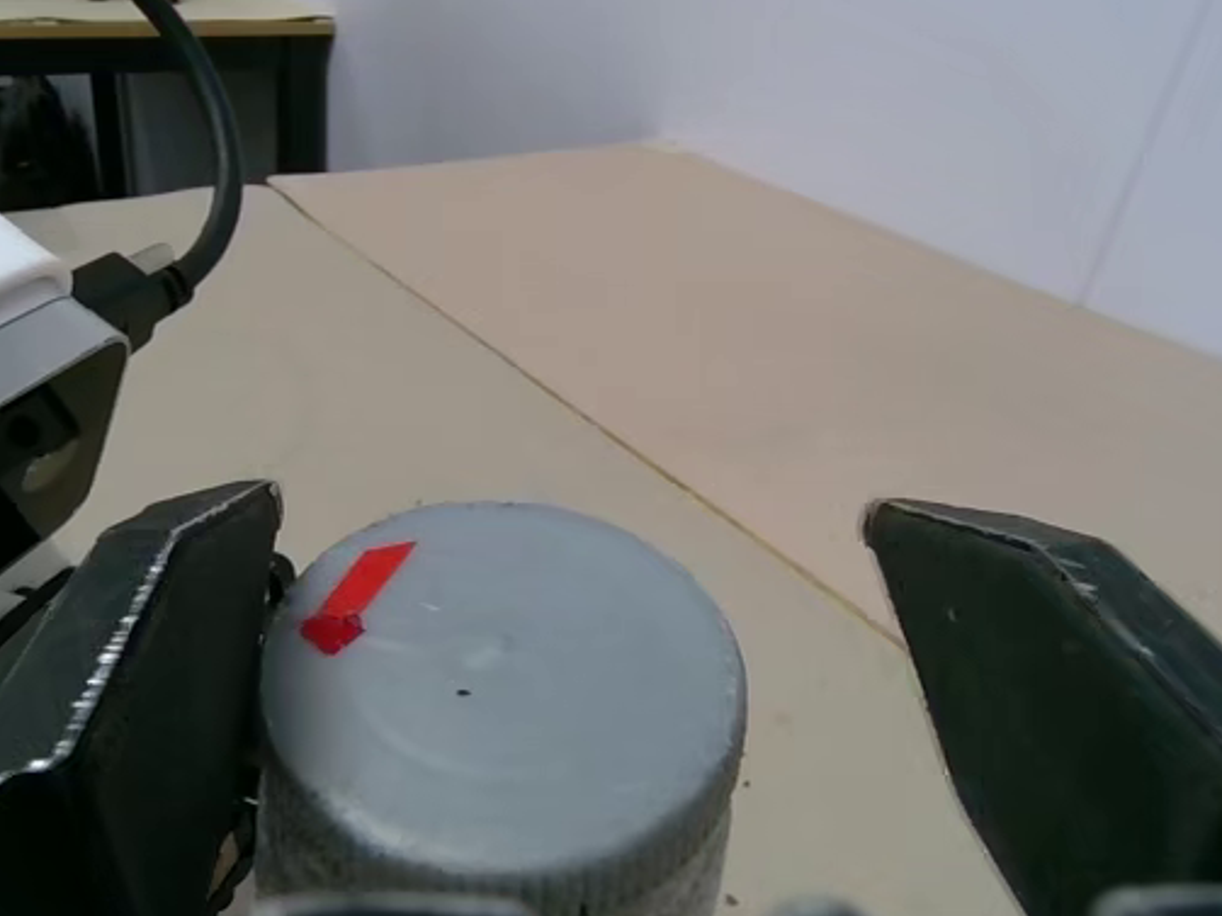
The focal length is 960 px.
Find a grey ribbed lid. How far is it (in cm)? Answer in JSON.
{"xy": [491, 693], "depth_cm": 8.5}
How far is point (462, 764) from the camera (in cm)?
7.9
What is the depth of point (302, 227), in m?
0.606
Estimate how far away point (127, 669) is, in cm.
6.3
